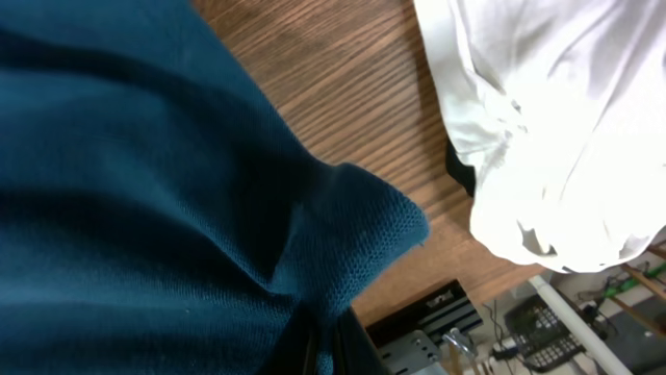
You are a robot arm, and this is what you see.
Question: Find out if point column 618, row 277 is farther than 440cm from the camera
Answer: No.

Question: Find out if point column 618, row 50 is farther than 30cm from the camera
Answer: No.

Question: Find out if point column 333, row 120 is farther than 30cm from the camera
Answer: No.

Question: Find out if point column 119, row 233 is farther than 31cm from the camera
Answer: No.

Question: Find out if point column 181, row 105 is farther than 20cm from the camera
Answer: No.

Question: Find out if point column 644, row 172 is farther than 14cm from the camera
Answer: Yes.

